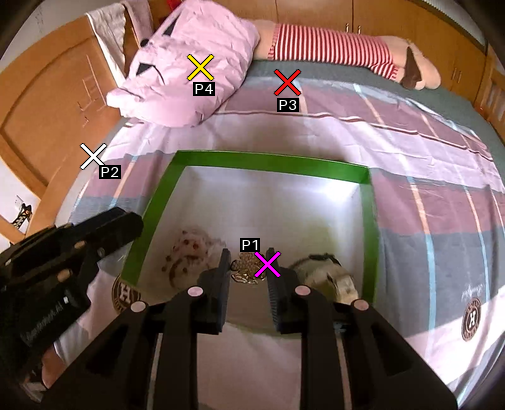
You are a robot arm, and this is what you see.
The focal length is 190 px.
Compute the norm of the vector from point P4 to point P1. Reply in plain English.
Measured in 3D, the distance from point P4 to point P1 is 20.5 in.
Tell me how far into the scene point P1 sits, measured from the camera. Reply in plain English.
In this image, the depth of point P1 is roughly 4.4 in.
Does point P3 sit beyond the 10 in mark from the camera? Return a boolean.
True
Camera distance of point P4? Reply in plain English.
Point P4 appears at a camera distance of 16.1 in.
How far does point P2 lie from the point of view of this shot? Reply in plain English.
The photo places point P2 at a depth of 17.2 in.
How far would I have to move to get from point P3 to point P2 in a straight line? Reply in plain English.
The Euclidean distance from point P3 to point P2 measures 24.9 in.
